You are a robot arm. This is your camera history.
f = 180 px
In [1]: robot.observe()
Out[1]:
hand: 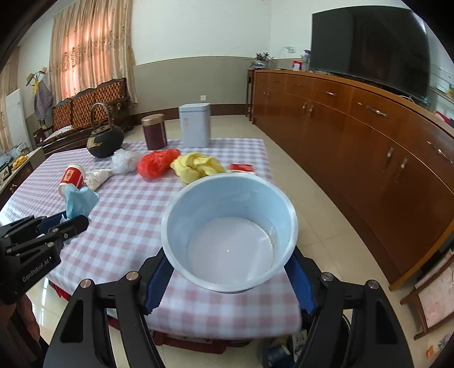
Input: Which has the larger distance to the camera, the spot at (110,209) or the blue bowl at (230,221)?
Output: The spot at (110,209)
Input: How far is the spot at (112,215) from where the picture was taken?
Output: 27.5 cm
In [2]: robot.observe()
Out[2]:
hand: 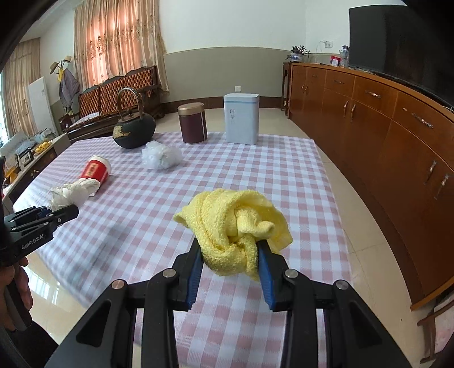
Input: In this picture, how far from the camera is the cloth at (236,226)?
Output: 10.4 cm
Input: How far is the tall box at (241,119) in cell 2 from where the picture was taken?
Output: 38.7 cm
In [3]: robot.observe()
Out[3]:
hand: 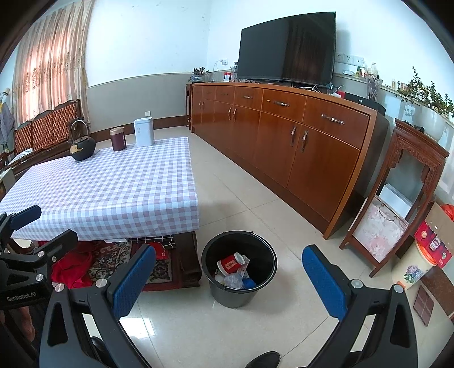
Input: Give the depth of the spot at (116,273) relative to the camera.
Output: 7.0 cm
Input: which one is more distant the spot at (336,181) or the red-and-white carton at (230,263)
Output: The spot at (336,181)
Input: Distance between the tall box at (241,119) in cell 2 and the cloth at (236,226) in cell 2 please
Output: 34.7 cm
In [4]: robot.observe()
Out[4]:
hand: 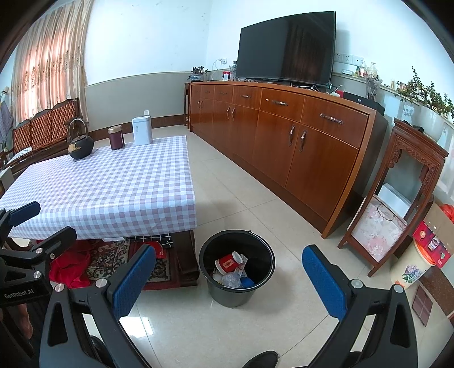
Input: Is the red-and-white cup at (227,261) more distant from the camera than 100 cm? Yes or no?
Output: No
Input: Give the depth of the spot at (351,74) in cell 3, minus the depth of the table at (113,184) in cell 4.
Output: 32.2 cm
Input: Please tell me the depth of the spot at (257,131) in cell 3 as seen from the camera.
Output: 123.8 cm
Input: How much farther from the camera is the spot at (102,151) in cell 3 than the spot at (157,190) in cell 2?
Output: 36.4 cm
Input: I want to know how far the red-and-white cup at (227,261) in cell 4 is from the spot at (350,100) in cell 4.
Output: 95.8 cm
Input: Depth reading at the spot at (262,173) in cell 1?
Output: 38.2 cm
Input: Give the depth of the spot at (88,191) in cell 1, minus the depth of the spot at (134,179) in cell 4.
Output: -31.5 cm
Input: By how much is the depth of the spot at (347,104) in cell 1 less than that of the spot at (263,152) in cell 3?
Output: 55.1 cm
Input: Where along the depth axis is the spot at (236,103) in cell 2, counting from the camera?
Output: 36.5 cm
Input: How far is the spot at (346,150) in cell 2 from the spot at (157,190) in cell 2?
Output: 122.7 cm
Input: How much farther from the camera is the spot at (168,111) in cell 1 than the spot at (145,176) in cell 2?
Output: 200.2 cm
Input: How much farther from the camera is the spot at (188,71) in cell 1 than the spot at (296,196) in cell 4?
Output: 95.2 cm
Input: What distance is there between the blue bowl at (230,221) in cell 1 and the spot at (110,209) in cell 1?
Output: 27.6 cm
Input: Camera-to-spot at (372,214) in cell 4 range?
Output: 65.9 cm
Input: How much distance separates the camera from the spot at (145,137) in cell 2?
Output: 46.2 cm
